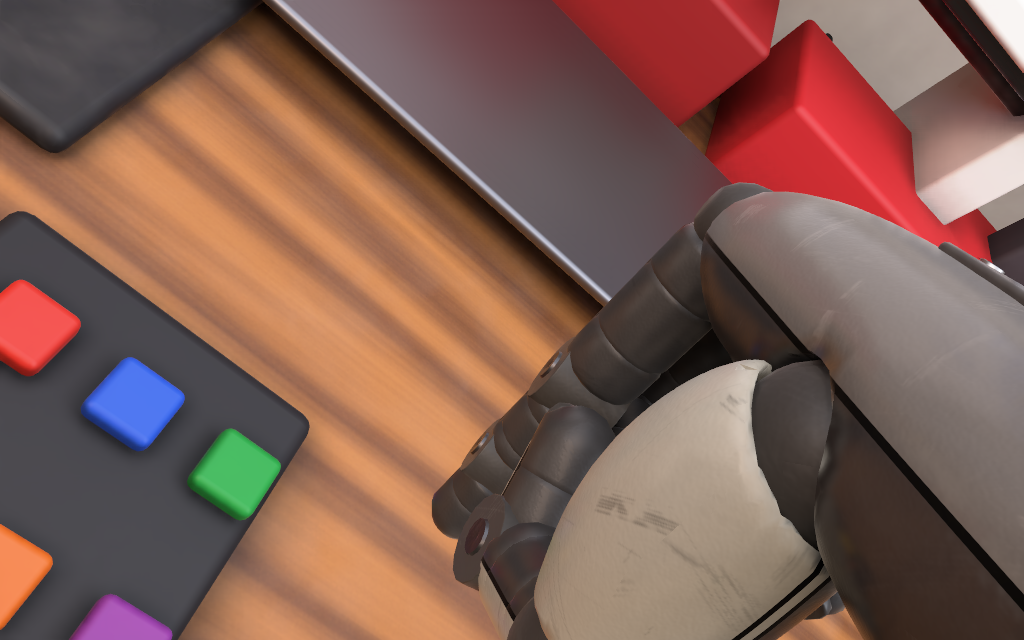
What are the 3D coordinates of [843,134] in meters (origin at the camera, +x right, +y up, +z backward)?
(0.305, 0.171, -0.746)

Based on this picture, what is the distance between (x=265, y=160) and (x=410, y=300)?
11.6cm

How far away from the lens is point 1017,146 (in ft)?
2.44

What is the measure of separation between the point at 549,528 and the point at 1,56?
386 millimetres

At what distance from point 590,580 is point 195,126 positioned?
431 millimetres

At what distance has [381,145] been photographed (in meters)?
0.54

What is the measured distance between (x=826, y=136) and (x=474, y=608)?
52.7 centimetres

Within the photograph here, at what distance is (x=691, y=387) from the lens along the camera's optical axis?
82 millimetres

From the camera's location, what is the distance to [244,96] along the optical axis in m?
0.48

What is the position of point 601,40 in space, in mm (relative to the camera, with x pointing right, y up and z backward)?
(84, 261, -757)

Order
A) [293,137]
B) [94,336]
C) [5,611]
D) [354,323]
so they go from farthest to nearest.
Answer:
[293,137] → [354,323] → [94,336] → [5,611]

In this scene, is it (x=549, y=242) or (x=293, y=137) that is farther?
(x=549, y=242)

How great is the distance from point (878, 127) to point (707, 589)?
0.85m

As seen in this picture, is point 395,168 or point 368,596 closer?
point 368,596

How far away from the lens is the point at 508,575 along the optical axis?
10.6 cm

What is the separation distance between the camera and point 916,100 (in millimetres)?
927

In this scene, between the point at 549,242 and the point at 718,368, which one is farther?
the point at 549,242

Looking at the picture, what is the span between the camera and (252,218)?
0.45 meters

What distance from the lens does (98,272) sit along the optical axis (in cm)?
35.2

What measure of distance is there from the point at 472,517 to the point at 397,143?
1.477 ft

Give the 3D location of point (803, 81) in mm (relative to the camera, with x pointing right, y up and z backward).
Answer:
(268, 219, -746)

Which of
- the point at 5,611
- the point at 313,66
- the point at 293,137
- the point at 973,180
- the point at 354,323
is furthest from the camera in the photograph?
the point at 973,180

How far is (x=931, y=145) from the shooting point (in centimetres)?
84.0
